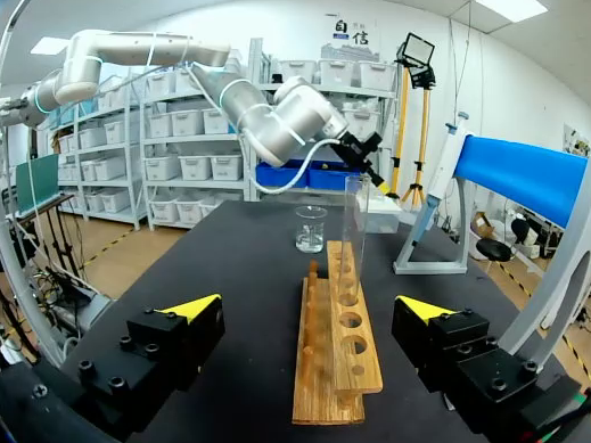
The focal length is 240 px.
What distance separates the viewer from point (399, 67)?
1.467 m

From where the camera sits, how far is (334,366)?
0.513 ft

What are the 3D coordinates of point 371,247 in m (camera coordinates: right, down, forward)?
(0.170, 0.059, 0.517)

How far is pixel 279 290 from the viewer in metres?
0.375

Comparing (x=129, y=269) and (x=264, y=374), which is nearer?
(x=264, y=374)

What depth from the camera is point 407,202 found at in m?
2.323

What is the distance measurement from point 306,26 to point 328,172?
5.332ft

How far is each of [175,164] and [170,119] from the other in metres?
0.476

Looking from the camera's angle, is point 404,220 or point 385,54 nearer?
point 404,220

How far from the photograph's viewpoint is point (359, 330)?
0.189 meters

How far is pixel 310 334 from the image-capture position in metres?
0.268

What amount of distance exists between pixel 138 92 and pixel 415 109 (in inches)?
115.70

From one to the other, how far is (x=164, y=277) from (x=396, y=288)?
41.4 centimetres

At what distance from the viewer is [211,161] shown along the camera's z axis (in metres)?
2.027

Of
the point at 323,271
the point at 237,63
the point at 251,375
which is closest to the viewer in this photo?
the point at 251,375

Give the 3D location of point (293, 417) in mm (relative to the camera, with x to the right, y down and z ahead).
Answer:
(-6, 181, 167)

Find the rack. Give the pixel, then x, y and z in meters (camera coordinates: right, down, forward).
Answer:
[334, 347], at (0.030, 0.103, 0.174)

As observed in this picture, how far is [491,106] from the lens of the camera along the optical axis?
6.154 ft
